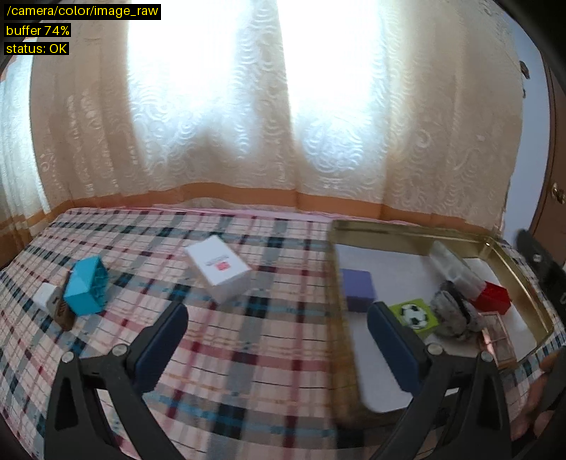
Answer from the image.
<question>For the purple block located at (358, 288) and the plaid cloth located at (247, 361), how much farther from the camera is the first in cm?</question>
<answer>3.2 cm</answer>
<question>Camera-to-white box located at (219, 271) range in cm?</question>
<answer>19.7 cm</answer>
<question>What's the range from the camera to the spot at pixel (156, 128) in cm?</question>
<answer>28.1 cm</answer>
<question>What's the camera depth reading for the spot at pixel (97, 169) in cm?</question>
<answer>32.9 cm</answer>
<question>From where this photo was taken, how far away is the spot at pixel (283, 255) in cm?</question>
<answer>26.1 cm</answer>
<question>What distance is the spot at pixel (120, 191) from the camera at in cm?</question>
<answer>36.1 cm</answer>
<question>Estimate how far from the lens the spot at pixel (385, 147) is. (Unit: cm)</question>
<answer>26.5 cm</answer>
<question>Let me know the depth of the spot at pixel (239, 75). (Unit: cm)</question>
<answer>22.8 cm</answer>
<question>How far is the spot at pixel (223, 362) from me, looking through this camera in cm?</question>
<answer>14.6 cm</answer>
